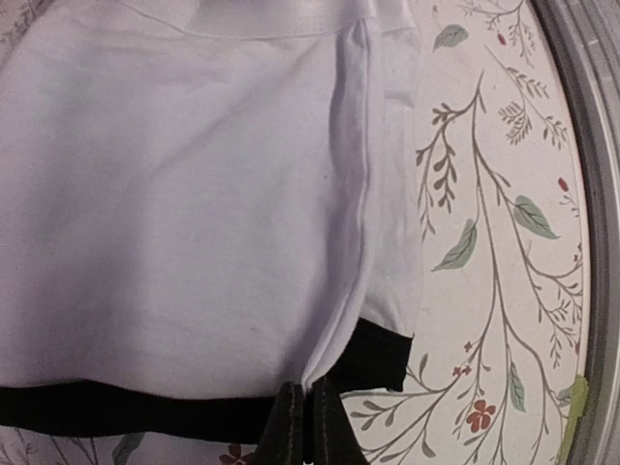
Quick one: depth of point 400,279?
Around 11.5cm.
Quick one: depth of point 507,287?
Around 12.4cm.
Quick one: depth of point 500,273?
Around 12.5cm.
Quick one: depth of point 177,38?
Around 11.9cm.
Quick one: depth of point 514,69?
Around 14.1cm.
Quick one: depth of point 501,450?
Around 11.5cm.
